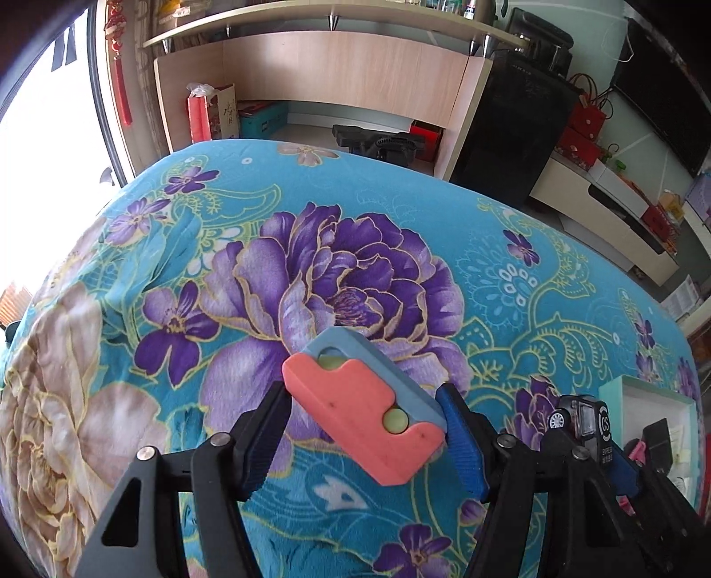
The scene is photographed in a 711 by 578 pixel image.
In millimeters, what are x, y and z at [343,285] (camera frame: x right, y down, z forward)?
(-12, -20, 192)

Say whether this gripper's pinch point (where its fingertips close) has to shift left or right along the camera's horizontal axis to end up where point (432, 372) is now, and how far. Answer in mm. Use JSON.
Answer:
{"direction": "right", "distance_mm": 46}

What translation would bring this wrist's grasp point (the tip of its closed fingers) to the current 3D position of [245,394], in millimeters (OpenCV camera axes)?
(-66, 12, 11)

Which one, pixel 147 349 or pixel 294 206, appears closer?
pixel 147 349

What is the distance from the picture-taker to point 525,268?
0.223 m

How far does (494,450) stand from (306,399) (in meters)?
0.073

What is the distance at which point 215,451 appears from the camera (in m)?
0.067

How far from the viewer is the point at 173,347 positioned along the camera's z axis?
0.145m

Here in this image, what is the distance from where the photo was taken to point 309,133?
121.0 centimetres

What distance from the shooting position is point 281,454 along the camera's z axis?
12.7cm

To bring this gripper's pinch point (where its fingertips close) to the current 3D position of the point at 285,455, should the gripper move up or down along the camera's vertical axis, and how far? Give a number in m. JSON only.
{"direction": "down", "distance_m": 0.041}

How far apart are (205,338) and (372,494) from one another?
135 mm

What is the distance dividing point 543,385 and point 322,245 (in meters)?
0.205

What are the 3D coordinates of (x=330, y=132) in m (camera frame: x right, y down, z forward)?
(-0.165, -0.983, 1.239)

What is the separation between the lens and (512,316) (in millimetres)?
195

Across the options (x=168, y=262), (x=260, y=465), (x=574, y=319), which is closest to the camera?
(x=260, y=465)

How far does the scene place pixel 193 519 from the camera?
0.096 metres

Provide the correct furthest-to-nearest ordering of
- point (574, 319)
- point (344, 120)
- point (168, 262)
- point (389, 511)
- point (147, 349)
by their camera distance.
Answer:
point (344, 120)
point (574, 319)
point (168, 262)
point (147, 349)
point (389, 511)

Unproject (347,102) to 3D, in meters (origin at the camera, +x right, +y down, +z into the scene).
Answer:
(-0.061, -0.988, 0.994)

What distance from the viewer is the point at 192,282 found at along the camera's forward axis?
0.554 ft

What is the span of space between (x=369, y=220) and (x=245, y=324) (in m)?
0.136

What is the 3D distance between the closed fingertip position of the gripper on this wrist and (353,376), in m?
0.025

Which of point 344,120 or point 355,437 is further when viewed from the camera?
point 344,120

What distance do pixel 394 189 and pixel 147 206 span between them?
0.870 ft

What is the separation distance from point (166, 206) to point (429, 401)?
286 mm

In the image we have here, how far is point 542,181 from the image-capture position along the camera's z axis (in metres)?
0.908
